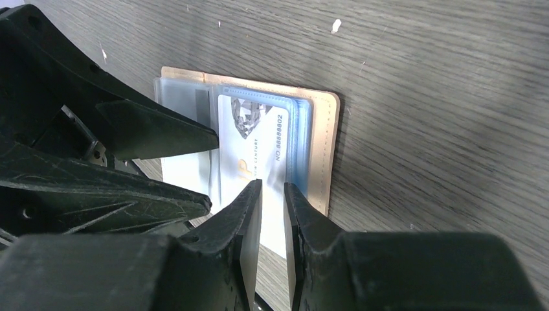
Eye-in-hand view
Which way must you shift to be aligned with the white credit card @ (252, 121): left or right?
Left.
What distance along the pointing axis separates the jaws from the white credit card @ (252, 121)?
About 3.5 cm.
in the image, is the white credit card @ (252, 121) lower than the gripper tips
No.
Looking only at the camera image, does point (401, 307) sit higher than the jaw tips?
No.
